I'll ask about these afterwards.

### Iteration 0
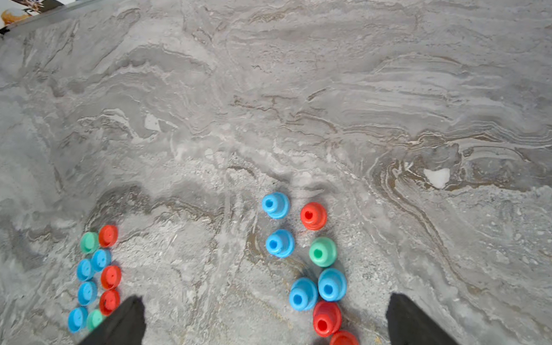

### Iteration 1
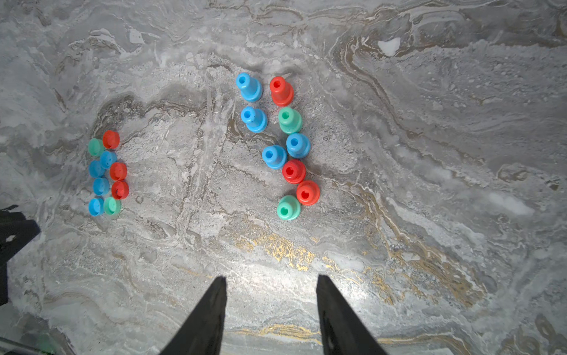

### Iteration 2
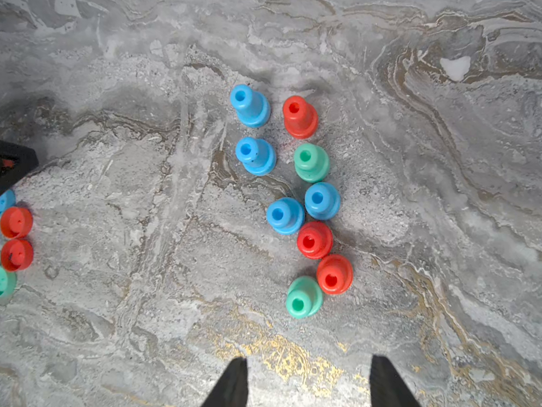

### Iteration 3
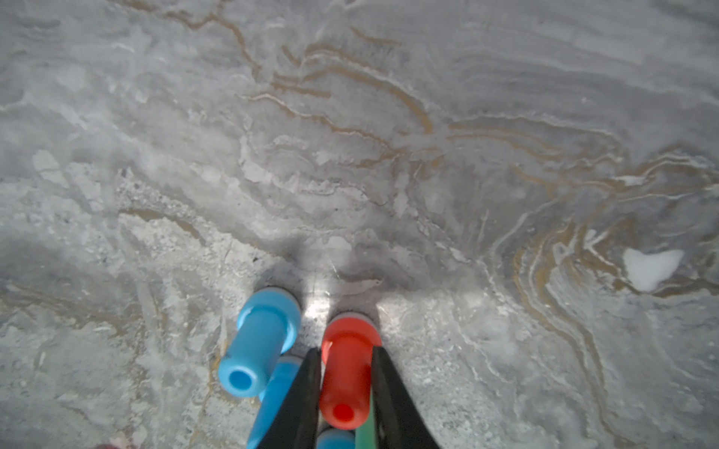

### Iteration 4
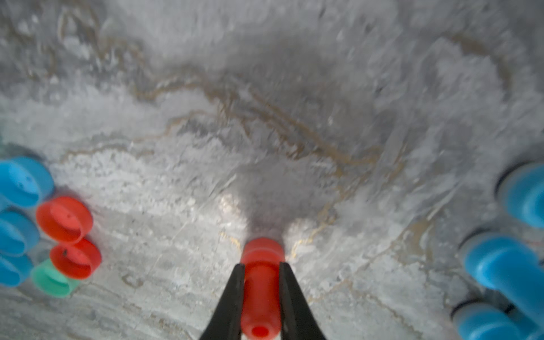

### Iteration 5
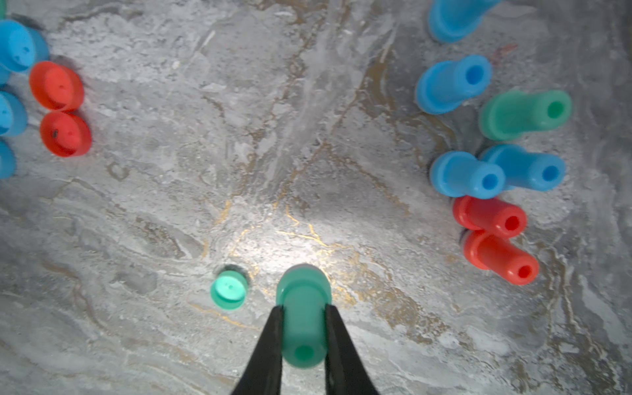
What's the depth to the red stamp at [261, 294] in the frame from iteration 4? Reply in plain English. The camera is 7.9 centimeters from the red stamp at [261, 294] in the frame from iteration 4.
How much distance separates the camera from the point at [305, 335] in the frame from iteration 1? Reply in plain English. Roughly 23.7 centimeters.
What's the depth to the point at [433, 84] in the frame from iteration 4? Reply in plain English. Roughly 7.2 centimeters from the viewpoint.
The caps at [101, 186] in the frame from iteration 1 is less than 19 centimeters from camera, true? no
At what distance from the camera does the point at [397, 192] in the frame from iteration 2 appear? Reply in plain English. 22.4 centimeters or so.
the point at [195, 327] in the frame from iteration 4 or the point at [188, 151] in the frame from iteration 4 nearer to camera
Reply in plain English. The point at [188, 151] in the frame from iteration 4 is the nearer one.
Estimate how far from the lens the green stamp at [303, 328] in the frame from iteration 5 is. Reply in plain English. 7.9 centimeters or so.
